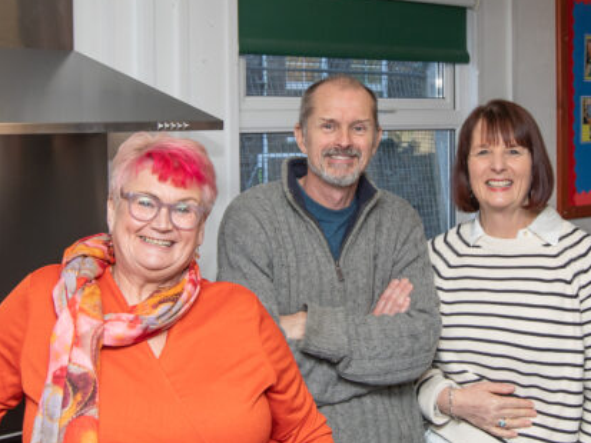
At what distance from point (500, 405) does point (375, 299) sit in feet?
1.08

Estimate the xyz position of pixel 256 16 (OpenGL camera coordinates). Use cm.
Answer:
(-10, 54, -289)

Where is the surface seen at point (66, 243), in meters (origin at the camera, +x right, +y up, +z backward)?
(-0.52, -0.05, -2.46)

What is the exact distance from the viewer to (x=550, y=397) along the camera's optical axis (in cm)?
209

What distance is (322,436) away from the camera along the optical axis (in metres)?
1.85

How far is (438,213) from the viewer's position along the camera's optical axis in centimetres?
365

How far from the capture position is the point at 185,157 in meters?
1.70

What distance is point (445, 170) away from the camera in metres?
3.67

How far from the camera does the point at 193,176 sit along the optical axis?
1.69 m

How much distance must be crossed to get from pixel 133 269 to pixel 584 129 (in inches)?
110

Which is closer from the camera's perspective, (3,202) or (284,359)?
(284,359)

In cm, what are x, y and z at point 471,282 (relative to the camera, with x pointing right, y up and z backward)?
(36, -12, -220)

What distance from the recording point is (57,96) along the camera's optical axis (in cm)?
199

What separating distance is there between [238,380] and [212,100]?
121 cm

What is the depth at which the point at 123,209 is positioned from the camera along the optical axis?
1.68 meters

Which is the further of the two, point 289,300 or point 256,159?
point 256,159

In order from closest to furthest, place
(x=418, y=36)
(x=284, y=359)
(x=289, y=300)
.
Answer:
(x=284, y=359)
(x=289, y=300)
(x=418, y=36)

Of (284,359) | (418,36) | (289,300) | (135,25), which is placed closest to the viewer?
(284,359)

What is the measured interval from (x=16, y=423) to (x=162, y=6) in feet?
3.45

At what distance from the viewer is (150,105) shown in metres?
2.10

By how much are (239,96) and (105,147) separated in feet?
1.65

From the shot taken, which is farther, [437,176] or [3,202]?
[437,176]

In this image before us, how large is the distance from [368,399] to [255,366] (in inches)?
20.2
